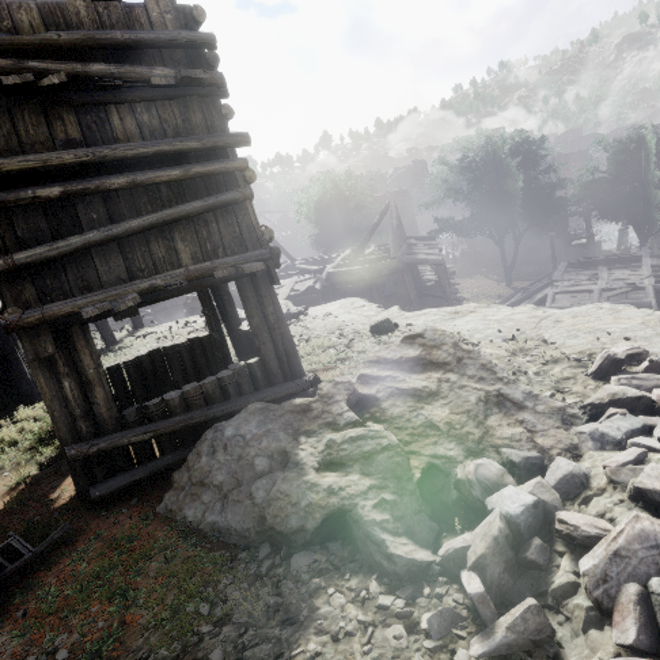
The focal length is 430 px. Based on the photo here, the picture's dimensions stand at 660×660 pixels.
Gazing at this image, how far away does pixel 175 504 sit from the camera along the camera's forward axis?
6096mm

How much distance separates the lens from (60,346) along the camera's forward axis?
6.49 meters

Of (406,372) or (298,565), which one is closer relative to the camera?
(298,565)

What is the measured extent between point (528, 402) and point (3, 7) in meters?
8.31

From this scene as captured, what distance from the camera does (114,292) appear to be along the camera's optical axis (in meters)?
6.47

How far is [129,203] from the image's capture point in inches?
260

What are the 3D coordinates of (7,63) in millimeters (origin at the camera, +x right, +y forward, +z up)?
(-3950, 5644, 3309)

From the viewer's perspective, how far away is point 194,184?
7.01 metres

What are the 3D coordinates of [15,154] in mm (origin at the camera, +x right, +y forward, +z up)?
(-4004, 5913, 2276)

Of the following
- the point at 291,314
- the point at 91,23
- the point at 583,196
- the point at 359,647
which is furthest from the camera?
the point at 583,196

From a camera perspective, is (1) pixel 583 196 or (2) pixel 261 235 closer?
(2) pixel 261 235

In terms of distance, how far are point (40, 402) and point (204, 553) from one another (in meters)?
8.75

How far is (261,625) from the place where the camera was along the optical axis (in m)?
4.19

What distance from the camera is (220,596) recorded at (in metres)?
4.53

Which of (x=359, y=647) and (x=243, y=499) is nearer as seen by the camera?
(x=359, y=647)

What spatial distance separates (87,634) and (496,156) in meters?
36.1

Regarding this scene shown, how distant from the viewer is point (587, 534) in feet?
11.4

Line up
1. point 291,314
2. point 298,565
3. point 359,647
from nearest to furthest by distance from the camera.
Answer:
point 359,647 → point 298,565 → point 291,314

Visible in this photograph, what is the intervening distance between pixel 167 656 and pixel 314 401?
3.02 meters

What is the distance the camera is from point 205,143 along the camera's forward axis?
6.82 meters

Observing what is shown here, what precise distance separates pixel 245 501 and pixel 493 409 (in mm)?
3235

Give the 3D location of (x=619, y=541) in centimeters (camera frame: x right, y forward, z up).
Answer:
(224, 321, -162)

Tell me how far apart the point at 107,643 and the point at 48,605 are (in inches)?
41.7
